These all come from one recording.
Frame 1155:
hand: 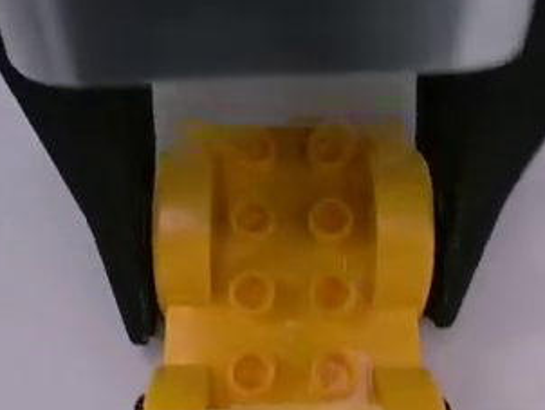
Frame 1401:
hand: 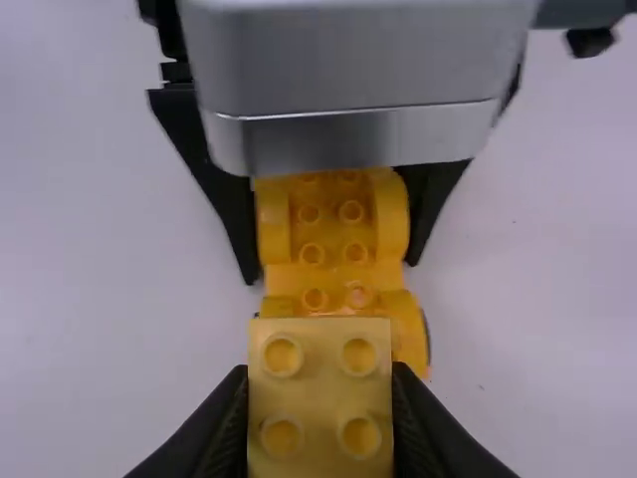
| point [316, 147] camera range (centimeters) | 5.5 |
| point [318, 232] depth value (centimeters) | 14.9 |
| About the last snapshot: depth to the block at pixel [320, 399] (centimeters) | 8.7 |
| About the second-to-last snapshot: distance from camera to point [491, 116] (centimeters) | 12.5 |
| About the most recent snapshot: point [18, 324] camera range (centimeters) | 15.4 |
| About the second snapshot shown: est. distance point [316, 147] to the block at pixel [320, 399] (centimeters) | 5.8 |
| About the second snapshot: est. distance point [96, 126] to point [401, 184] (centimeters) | 14.5 |
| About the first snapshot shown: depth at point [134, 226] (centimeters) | 13.7 |
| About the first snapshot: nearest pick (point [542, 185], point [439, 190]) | point [439, 190] |
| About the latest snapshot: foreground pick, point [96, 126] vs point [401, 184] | point [401, 184] |
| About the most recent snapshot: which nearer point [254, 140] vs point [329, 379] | point [254, 140] |
